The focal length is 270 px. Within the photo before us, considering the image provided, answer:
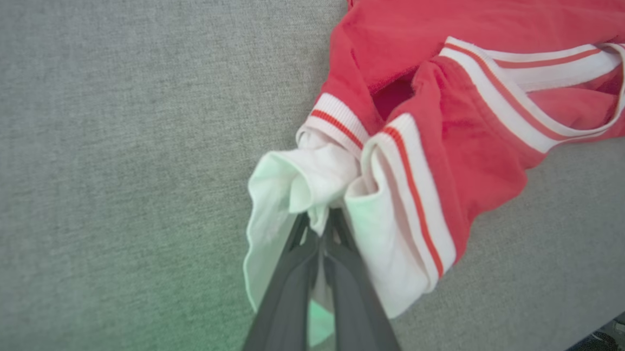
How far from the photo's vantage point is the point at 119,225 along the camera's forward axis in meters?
0.11

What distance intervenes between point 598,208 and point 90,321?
25.2 centimetres

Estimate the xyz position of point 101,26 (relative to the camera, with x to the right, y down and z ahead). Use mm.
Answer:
(-100, -71, 123)

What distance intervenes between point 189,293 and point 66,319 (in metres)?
0.04

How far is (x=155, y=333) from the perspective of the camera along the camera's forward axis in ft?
0.33

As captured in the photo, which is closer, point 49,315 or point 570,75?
point 49,315

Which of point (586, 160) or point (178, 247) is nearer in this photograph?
point (178, 247)

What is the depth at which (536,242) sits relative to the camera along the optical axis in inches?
5.08

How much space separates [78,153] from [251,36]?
9.5cm

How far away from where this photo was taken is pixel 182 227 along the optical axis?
0.11 metres

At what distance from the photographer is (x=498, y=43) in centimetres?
13.3

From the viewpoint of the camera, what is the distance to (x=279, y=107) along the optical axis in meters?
0.13

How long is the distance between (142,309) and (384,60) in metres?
0.14

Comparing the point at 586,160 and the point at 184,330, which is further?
the point at 586,160

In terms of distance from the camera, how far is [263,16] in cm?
13.9

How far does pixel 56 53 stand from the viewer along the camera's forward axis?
0.387ft

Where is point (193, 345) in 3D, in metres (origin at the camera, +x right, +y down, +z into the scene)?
(-0.045, 0.064, 0.102)
